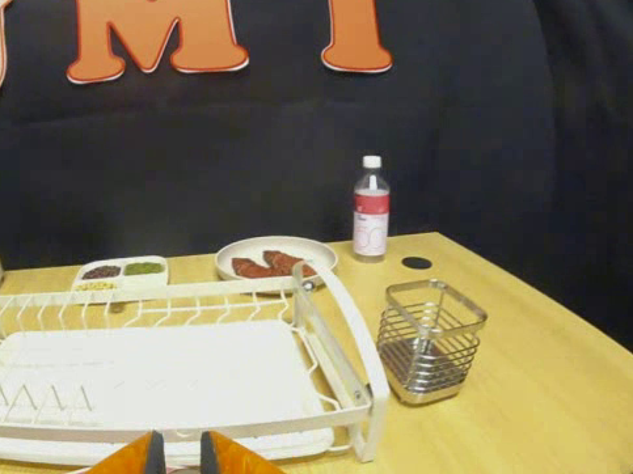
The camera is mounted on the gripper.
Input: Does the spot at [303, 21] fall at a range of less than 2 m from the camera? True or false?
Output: True.
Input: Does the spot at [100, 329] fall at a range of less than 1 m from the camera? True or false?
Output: True.
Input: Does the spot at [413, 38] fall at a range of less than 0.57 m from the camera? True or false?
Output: False.
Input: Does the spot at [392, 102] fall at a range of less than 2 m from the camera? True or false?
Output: True.
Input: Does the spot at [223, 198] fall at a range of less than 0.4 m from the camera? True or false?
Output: False.
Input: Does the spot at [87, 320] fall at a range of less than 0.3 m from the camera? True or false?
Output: False.
